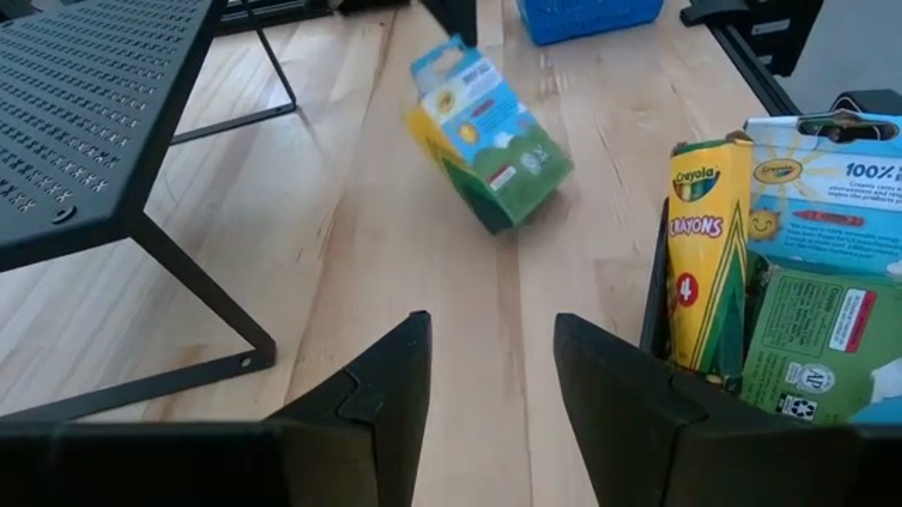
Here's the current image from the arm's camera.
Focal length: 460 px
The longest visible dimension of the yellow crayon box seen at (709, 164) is 97 mm.
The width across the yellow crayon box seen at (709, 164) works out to 32 mm.
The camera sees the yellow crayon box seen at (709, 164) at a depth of 190 mm.
